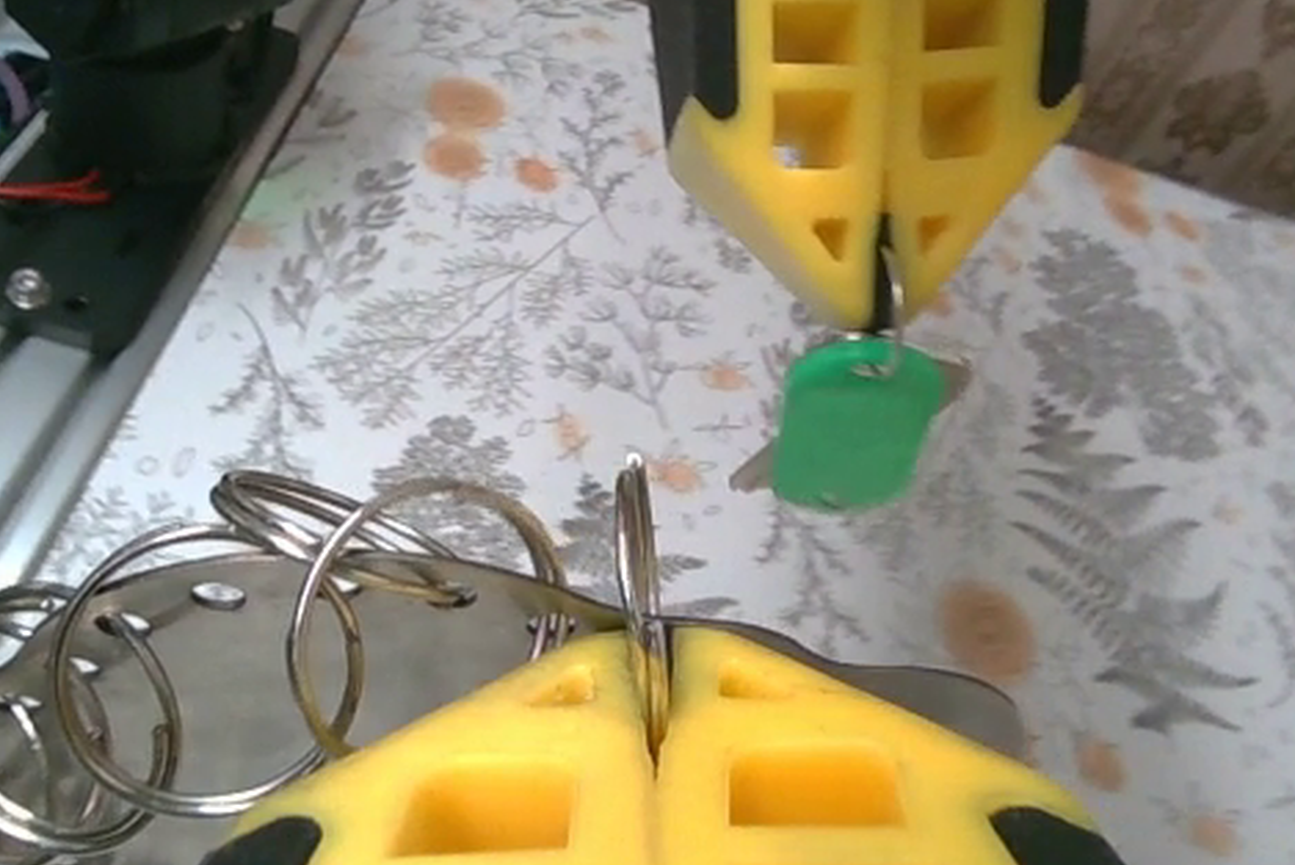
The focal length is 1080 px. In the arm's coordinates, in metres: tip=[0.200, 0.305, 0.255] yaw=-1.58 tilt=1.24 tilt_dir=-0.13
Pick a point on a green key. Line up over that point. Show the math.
Green key: at (860, 429)
Spot straight below the gripper: below the image
Gap right in the image: about 0.040 m
Gap up in the image: about 0.052 m
Image right, in the arm's axes = (cos(yaw), sin(yaw)) = (cos(-1.58), sin(-1.58)) = (-0.009, -1.000)
Image up, in the arm's axes = (-sin(yaw), cos(yaw)) = (1.000, -0.009)
Move = gap right * image right + gap up * image up = 0.040 * (-0.009, -1.000) + 0.052 * (1.000, -0.009) = (0.052, -0.040) m
Target = tip + move = (0.200, 0.305) + (0.052, -0.040) = (0.252, 0.265) m
Distance to move = sqrt(0.052^2 + (-0.040)^2) = 0.066 m
Lined up before moving (within 0.02 m)? 0.066 >= 0.02, so no
